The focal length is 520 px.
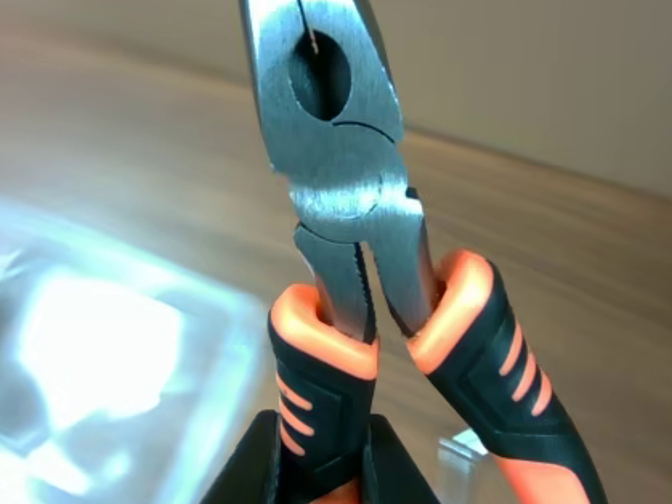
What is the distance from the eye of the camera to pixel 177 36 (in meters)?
0.563

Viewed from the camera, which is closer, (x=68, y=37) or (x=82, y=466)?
(x=82, y=466)

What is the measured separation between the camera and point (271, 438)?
79mm

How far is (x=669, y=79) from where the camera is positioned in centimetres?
39.7

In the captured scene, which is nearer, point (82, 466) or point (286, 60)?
point (286, 60)

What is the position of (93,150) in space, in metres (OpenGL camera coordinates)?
(-0.267, 0.112, -0.563)

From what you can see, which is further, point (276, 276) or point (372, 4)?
point (276, 276)

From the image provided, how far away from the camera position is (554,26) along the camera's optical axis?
39.4 centimetres

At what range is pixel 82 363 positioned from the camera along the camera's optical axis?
457 millimetres

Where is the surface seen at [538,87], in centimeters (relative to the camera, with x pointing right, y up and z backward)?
(17.3, 14.1, -44.9)

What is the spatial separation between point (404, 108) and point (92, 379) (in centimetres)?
39.3

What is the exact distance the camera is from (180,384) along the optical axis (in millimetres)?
445

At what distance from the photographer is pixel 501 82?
460 millimetres

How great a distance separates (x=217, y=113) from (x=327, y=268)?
0.546 meters

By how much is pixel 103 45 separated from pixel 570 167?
1.822ft

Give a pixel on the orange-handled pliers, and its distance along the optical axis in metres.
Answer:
(352, 225), 0.070 metres

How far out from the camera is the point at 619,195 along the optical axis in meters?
0.506

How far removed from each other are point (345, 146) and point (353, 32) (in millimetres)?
14
